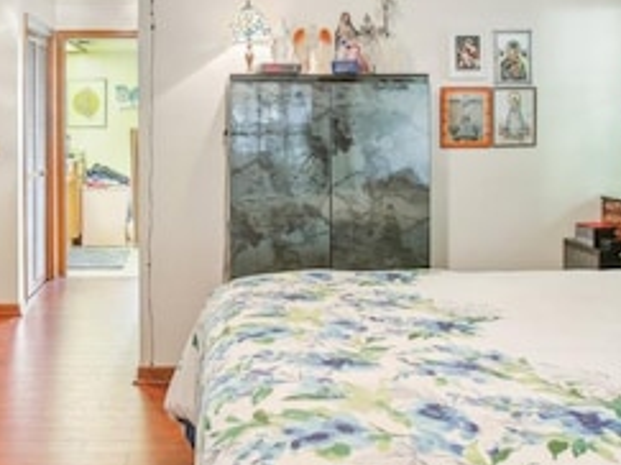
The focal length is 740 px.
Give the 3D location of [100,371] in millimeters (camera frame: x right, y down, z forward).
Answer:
(-1151, 740, 4025)

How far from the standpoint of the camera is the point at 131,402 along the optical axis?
11.9ft

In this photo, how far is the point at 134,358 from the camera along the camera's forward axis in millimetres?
4280

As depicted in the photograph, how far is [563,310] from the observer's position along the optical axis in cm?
225

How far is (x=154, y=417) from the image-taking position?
3441 mm

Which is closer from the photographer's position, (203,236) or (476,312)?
(476,312)

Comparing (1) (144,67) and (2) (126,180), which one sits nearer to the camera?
(1) (144,67)

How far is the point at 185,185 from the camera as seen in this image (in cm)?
392

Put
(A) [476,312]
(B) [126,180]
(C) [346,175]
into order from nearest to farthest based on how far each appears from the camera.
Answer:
1. (A) [476,312]
2. (C) [346,175]
3. (B) [126,180]

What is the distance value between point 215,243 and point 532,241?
176 centimetres

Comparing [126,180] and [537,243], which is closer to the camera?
[537,243]

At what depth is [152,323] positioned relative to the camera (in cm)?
395

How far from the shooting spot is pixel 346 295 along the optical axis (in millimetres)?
2405

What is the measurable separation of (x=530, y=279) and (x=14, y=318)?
3655 mm

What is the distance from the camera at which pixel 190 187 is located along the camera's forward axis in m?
3.92

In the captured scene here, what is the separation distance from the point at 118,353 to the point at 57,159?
2391mm

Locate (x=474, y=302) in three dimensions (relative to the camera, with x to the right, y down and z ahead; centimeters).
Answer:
(48, 20, 234)

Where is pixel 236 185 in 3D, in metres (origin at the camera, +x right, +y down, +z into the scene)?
(-0.38, -0.25, 3.68)

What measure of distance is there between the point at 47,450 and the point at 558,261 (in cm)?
285

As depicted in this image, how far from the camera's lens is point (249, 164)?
12.1ft

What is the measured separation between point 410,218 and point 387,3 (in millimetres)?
1179

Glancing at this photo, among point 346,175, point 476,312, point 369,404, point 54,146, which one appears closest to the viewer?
point 369,404

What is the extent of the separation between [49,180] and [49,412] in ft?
10.2
